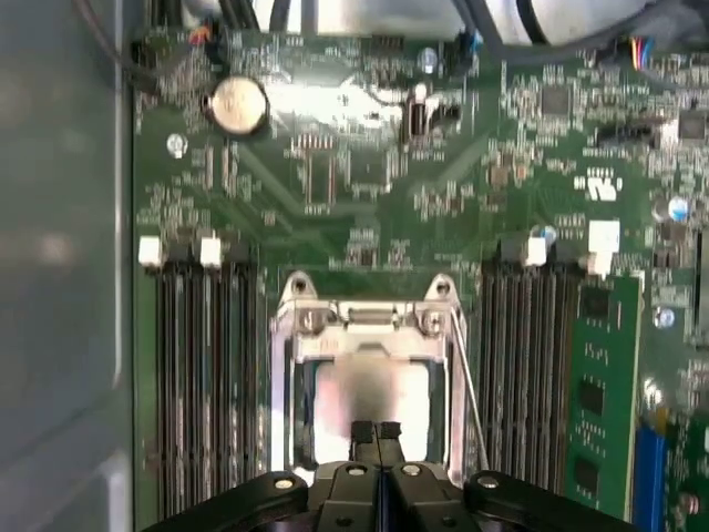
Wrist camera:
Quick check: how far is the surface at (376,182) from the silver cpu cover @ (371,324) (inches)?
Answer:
About 2.1 in
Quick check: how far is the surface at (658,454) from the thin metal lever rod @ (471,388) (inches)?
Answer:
About 3.1 in
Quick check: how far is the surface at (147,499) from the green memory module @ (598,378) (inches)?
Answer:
About 6.9 in
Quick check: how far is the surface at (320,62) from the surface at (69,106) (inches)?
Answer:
About 3.4 in
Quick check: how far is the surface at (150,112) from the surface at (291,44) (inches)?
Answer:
About 2.3 in
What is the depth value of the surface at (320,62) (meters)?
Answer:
About 0.167 m
